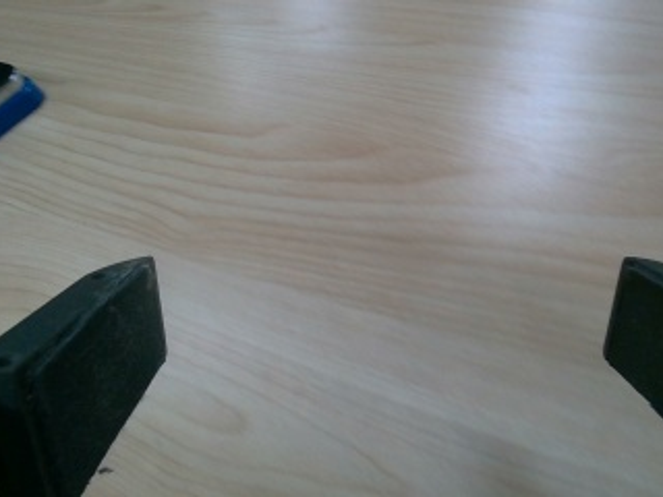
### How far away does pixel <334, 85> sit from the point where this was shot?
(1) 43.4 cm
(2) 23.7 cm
2

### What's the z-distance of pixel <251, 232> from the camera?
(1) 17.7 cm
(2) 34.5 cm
1

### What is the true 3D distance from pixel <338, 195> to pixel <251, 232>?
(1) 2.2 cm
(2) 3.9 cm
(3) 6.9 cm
2

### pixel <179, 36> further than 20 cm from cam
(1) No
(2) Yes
2

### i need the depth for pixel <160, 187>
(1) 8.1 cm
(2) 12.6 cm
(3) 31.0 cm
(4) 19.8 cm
4

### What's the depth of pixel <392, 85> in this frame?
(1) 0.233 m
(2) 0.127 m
1

